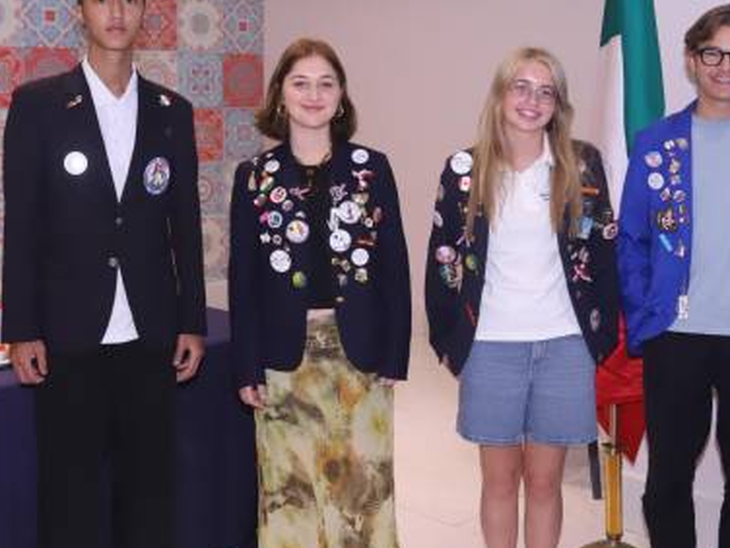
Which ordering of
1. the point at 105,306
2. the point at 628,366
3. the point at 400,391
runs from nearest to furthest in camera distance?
the point at 105,306 → the point at 628,366 → the point at 400,391

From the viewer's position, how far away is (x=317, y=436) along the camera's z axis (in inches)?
106

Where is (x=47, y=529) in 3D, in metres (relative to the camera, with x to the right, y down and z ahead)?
(-0.76, 0.61, 2.55)

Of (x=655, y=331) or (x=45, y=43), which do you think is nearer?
(x=655, y=331)

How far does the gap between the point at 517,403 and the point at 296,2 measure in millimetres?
4981

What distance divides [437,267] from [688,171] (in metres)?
0.65

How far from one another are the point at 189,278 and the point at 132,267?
177 millimetres

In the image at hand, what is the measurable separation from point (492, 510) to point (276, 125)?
1119 millimetres

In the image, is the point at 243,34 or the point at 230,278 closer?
the point at 230,278

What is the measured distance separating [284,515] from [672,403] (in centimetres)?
102

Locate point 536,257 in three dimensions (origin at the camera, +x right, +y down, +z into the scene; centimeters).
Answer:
(41, -4, 257)

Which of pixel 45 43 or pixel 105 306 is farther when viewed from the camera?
pixel 45 43

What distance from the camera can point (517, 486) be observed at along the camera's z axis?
2.75 meters

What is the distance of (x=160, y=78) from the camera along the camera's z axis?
6.56 meters

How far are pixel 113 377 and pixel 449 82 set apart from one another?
4.11 metres

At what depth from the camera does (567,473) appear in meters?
4.29

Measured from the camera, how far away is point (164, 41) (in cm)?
653

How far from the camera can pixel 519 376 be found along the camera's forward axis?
2595mm

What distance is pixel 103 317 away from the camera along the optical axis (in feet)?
8.09

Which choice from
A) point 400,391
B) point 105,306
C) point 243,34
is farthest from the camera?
point 243,34

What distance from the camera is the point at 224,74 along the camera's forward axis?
695cm

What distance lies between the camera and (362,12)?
671 cm

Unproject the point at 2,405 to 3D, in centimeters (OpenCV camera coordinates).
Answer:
(-91, 33, 268)
